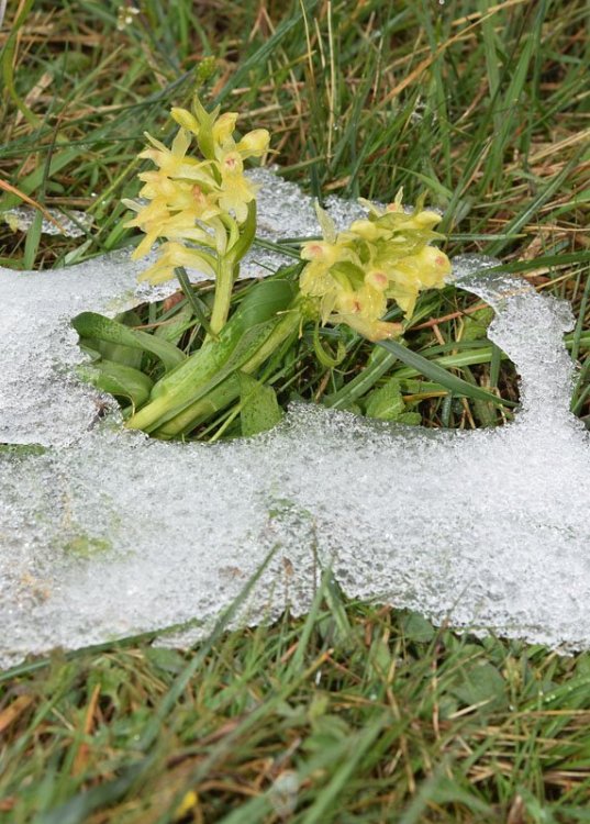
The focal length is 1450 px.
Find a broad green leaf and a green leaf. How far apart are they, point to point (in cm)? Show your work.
Broad green leaf: pixel (126, 337), depth ≈ 46.2 cm
Green leaf: pixel (442, 375), depth ≈ 45.9 cm
Difference across the image ≈ 10.1 cm
Depth difference = 46.2 - 45.9 = 0.3 cm
Straight-line distance = √(difference across the image² + depth difference²) = √(10.1² + 0.3²) = 10.1 cm
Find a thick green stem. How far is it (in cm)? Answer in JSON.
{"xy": [230, 382], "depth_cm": 45.4}
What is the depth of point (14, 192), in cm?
49.9
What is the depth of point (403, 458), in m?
0.46
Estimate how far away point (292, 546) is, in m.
0.43
